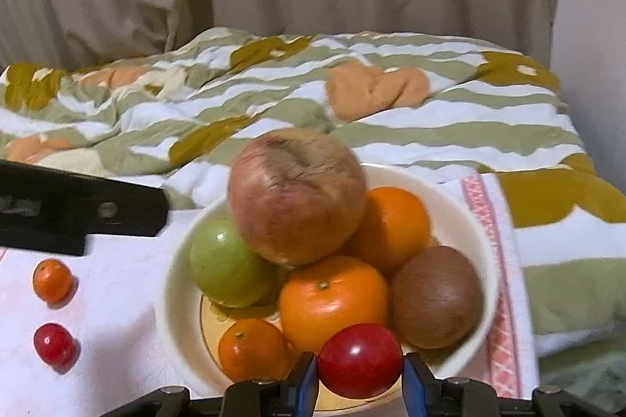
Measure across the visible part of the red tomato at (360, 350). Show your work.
Physical size ≈ 2.5 cm
Endpoints: (360, 324), (360, 398)
Size in the image = 398 - 324 = 74 px
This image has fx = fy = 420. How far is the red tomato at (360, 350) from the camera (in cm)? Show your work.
Distance from the camera = focal length × physical size / size in the image = 420 × 2.5 / 74 = 14.2 cm
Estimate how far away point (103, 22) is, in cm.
105.9
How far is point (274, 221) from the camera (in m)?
0.183
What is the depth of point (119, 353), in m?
0.243
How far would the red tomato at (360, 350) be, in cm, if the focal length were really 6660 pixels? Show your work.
Distance from the camera = focal length × physical size / size in the image = 6660 × 2.5 / 74 = 225.0 cm
